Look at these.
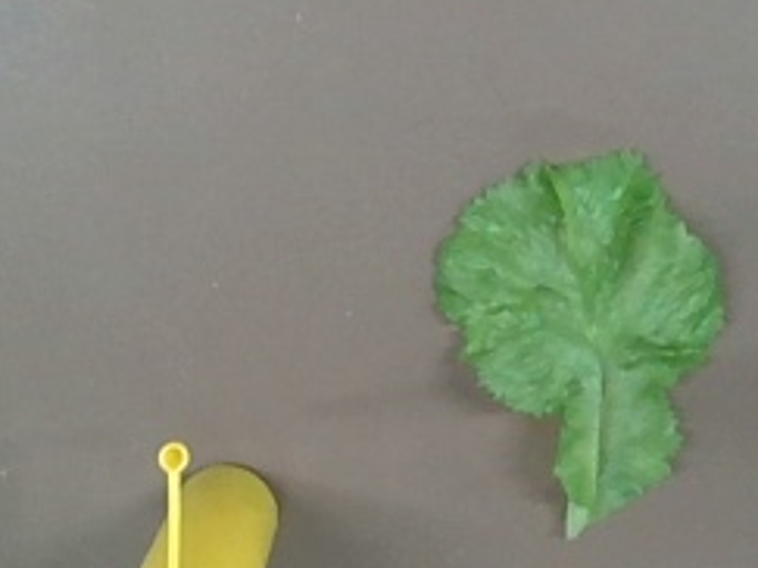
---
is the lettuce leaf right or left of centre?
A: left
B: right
B
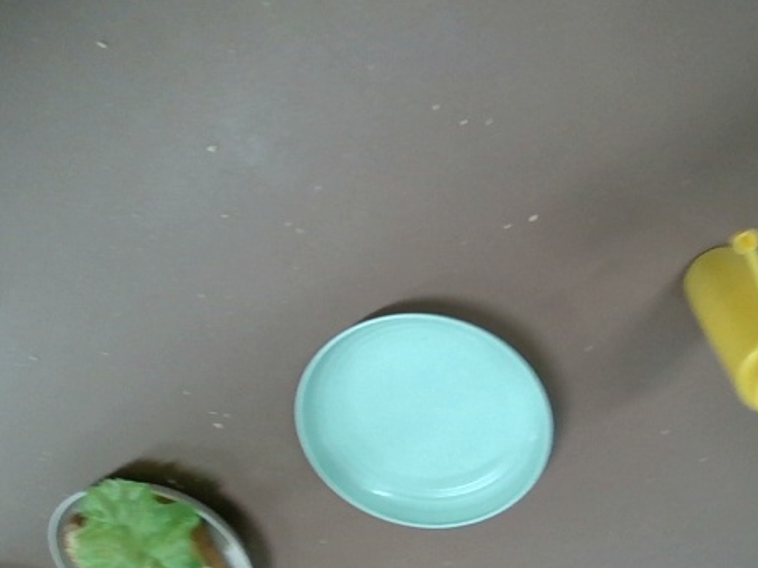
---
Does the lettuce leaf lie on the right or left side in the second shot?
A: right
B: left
B
